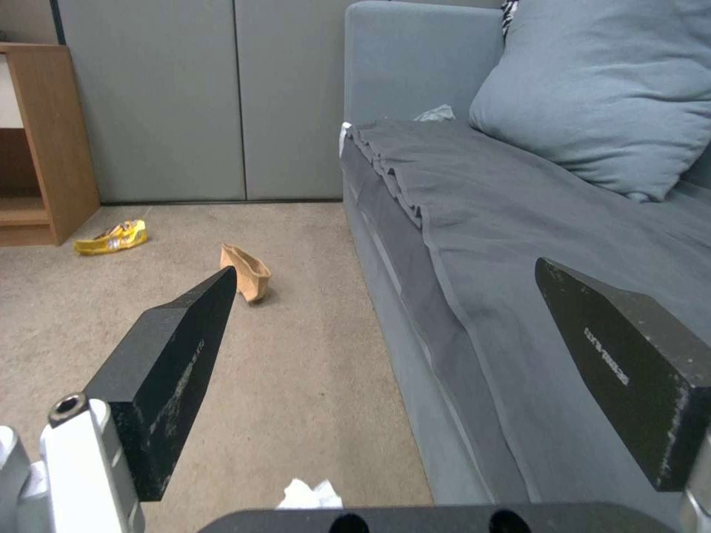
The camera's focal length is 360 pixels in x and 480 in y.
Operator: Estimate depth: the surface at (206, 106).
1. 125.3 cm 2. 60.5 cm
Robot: 1.
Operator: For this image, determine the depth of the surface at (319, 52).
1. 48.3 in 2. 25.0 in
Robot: 1.
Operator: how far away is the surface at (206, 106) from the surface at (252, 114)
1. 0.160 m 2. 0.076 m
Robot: 1.
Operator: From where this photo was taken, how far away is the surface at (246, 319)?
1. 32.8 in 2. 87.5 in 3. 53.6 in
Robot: 1.
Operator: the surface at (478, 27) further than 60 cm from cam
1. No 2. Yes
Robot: 2.
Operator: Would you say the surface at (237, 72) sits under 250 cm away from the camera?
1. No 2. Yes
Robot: 2.
